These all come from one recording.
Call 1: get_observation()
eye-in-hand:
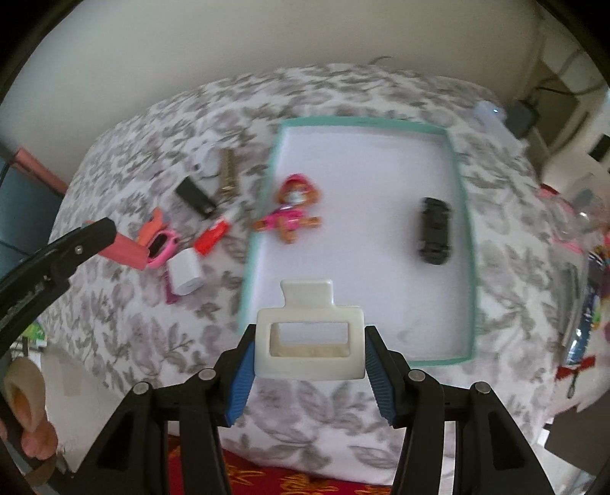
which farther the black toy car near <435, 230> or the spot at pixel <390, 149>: spot at pixel <390, 149>
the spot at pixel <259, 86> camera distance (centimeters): 36
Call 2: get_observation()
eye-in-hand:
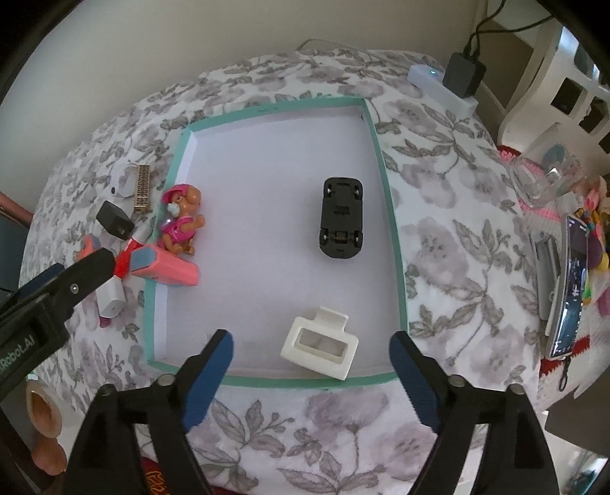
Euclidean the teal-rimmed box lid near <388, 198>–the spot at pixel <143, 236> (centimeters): 28
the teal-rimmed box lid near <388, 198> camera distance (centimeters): 19
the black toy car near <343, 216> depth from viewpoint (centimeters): 19
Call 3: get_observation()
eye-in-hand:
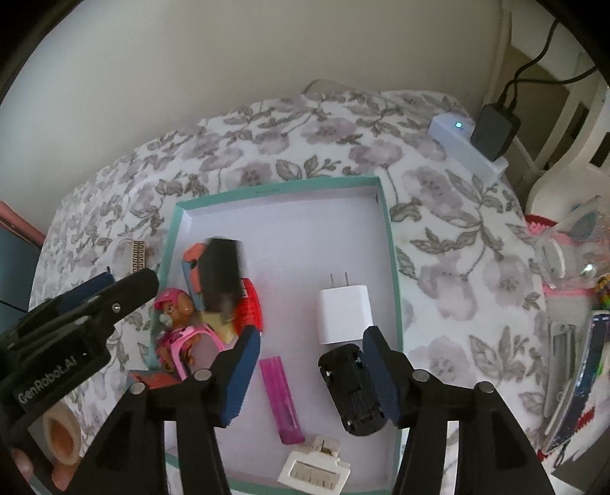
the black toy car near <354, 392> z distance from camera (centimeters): 15
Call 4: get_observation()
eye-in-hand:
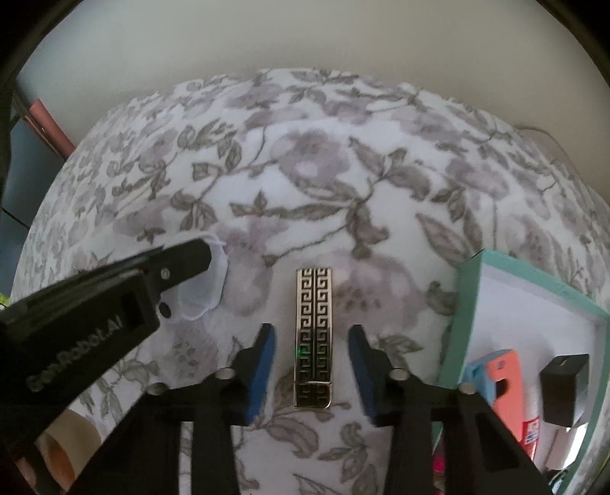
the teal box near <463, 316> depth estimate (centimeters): 11
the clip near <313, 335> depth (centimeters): 12
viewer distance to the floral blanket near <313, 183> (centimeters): 17
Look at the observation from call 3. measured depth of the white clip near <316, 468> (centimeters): 14
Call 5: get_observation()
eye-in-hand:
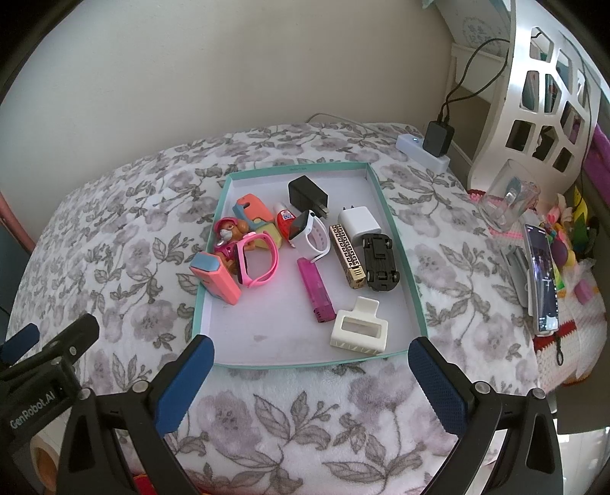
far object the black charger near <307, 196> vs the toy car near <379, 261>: black charger
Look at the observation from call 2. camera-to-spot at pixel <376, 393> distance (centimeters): 17
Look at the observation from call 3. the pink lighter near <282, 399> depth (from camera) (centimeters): 17
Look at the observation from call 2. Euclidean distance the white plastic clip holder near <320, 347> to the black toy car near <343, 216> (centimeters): 11
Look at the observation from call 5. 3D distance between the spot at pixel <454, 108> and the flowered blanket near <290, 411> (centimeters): 76
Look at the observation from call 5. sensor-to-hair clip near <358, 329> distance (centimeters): 22
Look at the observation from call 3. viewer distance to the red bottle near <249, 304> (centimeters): 20
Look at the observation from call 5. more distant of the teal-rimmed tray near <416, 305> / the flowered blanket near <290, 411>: teal-rimmed tray
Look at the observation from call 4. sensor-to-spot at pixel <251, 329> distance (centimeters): 14
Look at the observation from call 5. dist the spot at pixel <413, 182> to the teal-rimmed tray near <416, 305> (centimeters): 25
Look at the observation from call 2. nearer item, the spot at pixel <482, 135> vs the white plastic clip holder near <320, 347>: white plastic clip holder near <320, 347>
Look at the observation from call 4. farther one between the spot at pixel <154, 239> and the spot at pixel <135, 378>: spot at pixel <154, 239>
